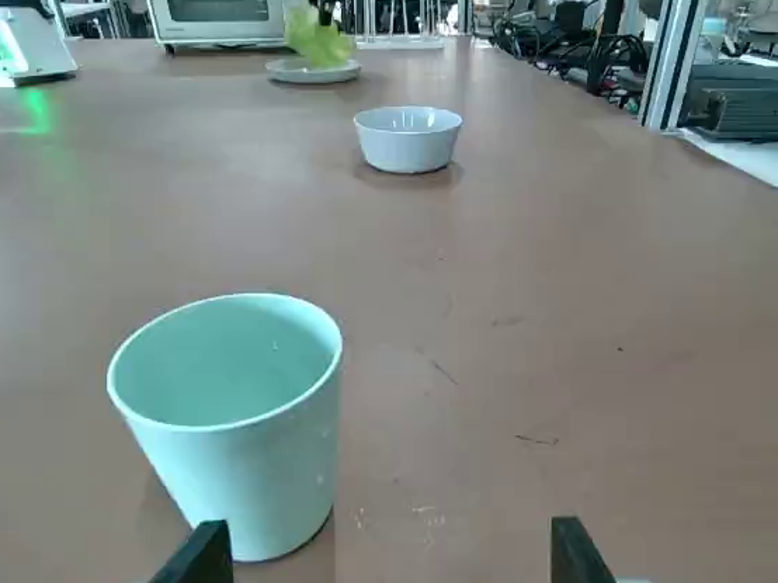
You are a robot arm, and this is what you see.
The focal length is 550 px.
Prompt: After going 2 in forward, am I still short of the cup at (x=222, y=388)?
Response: yep

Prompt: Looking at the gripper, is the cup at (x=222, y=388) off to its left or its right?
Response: left

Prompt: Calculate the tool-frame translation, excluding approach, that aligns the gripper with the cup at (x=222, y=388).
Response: 3.0 in left and 0.9 in up

